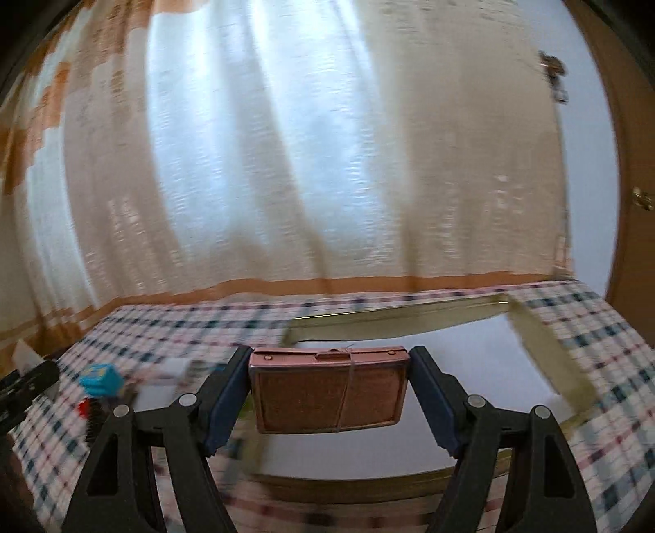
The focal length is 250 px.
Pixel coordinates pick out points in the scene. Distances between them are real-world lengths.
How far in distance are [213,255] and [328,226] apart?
24.1cm

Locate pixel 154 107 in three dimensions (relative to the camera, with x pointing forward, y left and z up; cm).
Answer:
(29.8, 33.3, 33.1)

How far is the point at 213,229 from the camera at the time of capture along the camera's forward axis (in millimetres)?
441

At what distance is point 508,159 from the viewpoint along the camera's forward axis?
0.277 metres

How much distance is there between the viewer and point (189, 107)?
1.103 ft

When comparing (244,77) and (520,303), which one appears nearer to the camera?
(520,303)

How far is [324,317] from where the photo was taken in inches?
11.50

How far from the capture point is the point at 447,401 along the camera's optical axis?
0.069 metres

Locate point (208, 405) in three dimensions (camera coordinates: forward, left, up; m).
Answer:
(0.066, 0.038, -0.039)

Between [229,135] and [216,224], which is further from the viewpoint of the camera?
[216,224]

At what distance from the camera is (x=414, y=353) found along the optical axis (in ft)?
0.326

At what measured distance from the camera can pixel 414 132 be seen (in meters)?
0.308

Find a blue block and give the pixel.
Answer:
[100, 379]

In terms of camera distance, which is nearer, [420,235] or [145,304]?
[420,235]

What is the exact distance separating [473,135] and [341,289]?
0.335 meters

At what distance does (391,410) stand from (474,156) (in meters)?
0.360

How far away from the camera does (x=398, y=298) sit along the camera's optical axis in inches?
15.79

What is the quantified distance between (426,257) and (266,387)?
359mm
